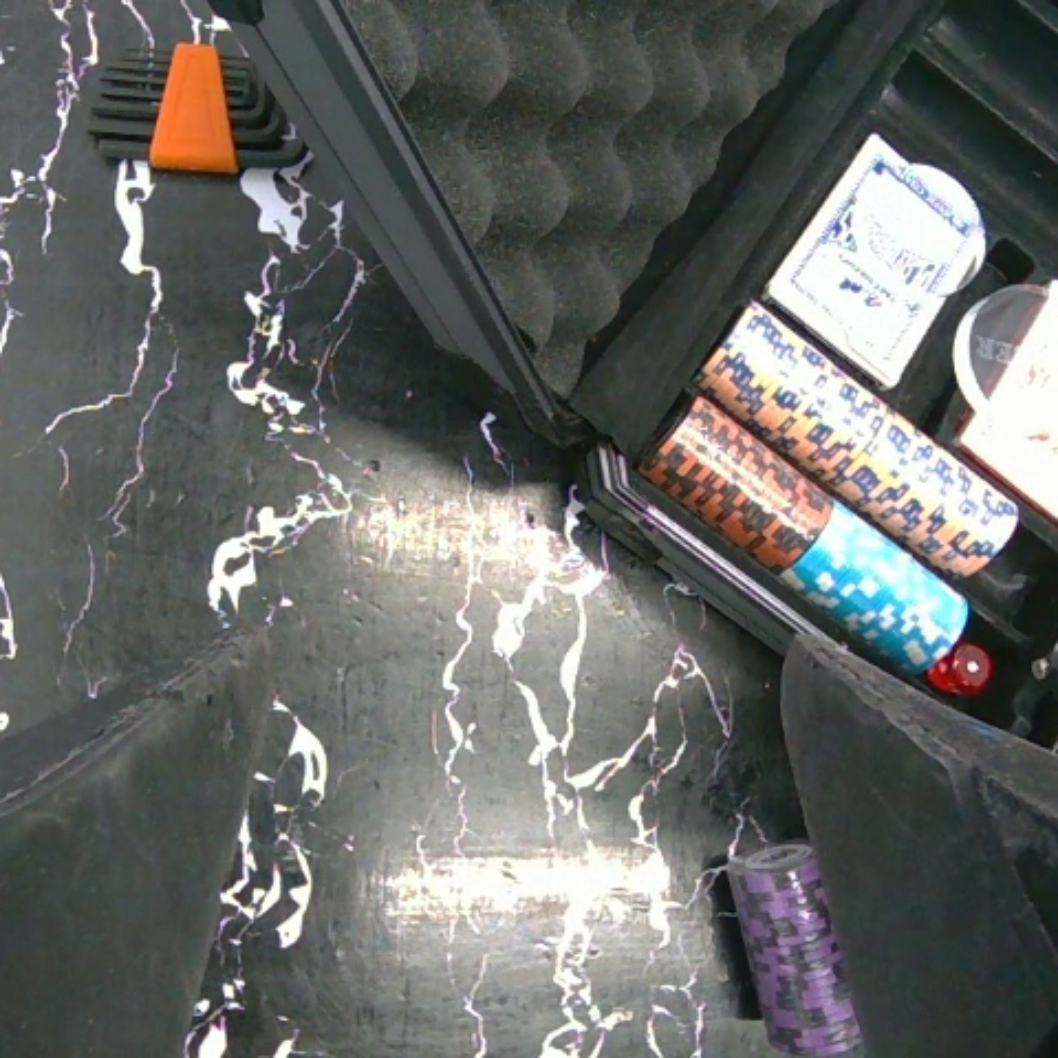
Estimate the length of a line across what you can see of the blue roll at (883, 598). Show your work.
Real size ≈ 6.5 cm
Endpoints: (814, 543), (946, 649)
Apparent size = √((946 − 814)² + (649 − 543)²) = 169 px
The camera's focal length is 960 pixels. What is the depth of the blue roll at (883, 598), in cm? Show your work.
Depth = focal length × real size / apparent size = 960 × 6.5 / 169 = 36.9 cm
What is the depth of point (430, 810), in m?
0.358
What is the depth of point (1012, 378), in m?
0.393
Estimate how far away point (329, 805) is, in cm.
35.0
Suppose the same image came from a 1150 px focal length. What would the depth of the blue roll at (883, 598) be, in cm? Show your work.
Depth = focal length × real size / apparent size = 1150 × 6.5 / 169 = 44.2 cm
